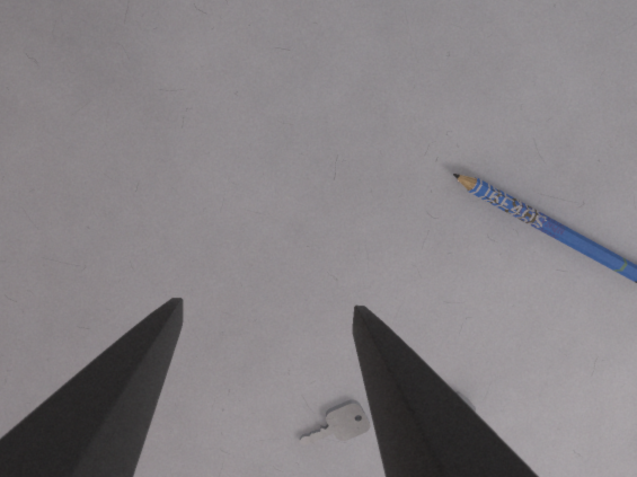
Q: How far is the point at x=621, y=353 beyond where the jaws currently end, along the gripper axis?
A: 7.0 centimetres
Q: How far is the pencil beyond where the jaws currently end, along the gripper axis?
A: 6.3 centimetres
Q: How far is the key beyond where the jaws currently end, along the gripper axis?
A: 6.9 centimetres
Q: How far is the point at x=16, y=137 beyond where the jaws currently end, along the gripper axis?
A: 7.5 centimetres
